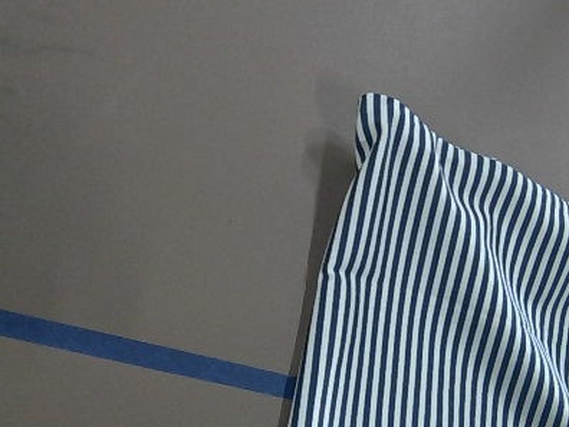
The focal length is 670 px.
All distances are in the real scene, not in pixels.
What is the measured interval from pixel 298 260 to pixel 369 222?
0.04 meters

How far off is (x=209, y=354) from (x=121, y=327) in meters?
0.04

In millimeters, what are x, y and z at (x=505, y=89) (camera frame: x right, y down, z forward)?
(124, -70, 373)

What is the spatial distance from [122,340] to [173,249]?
0.143ft

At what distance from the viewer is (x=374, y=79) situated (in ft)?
1.14

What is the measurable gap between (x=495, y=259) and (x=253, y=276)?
0.397 feet

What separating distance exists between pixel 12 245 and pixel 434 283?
18.9 cm

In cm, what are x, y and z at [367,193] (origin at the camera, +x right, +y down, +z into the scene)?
(3.9, -0.9, 31.4)

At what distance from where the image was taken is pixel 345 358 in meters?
0.30

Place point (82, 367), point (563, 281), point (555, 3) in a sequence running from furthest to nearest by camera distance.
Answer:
point (555, 3)
point (563, 281)
point (82, 367)

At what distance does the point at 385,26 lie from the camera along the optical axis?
1.179ft

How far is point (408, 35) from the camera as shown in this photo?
36.3 centimetres

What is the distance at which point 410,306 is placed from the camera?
12.54 inches

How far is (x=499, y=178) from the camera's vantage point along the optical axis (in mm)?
333

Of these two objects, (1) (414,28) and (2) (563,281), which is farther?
(1) (414,28)

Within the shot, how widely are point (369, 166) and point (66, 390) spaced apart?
164mm

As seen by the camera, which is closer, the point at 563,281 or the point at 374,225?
the point at 374,225

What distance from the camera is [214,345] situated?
0.29 m

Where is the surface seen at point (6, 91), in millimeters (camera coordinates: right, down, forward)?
(-116, -51, 289)

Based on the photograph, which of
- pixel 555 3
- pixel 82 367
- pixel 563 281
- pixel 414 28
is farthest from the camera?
pixel 555 3

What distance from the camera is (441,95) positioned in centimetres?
35.9

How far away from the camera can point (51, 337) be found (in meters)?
0.27

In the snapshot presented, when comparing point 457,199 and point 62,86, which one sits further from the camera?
point 457,199
